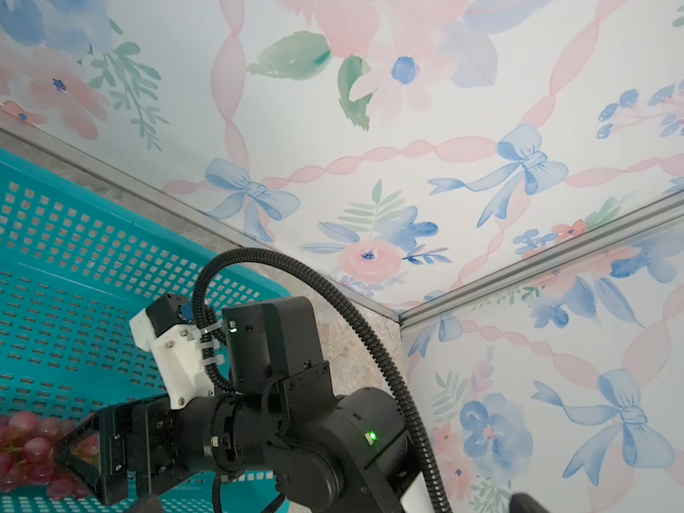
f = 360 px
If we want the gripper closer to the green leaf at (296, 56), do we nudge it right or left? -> left
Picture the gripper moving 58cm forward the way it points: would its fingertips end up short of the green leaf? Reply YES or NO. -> NO
